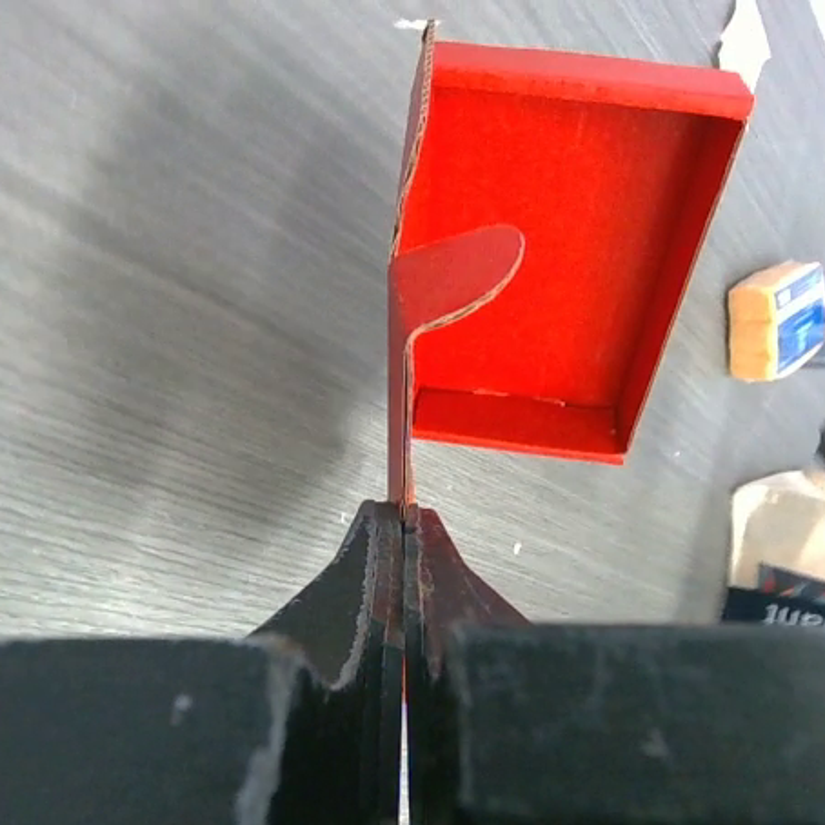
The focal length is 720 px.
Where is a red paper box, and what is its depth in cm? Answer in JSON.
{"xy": [564, 180], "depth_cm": 20.2}
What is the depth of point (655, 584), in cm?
45.4
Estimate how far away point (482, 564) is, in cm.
33.6
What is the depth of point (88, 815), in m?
0.029
